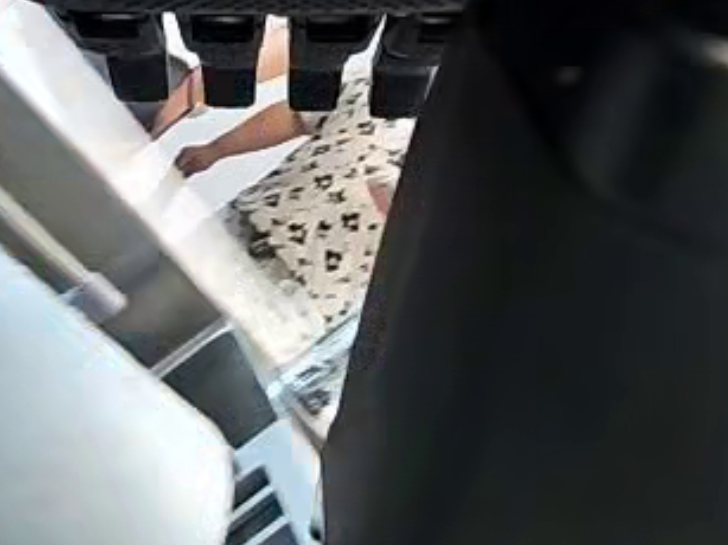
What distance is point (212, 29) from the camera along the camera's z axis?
13.5cm

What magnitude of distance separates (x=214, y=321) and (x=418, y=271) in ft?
1.33

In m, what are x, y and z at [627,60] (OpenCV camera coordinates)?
(0.016, -0.014, 0.046)

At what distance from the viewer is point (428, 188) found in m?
0.06

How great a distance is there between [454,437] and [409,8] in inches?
1.95

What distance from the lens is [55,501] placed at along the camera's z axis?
13.3 centimetres

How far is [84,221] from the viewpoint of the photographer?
380mm

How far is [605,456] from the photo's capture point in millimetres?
54

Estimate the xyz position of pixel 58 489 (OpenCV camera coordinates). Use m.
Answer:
(-0.058, 0.041, 0.133)

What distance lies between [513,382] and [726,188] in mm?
19

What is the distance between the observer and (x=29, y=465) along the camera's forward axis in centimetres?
13.0

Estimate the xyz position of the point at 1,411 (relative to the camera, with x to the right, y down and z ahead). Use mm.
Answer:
(-67, 26, 127)

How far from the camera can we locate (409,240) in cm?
6.3

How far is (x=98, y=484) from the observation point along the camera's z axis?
0.14m

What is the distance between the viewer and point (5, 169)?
0.34m
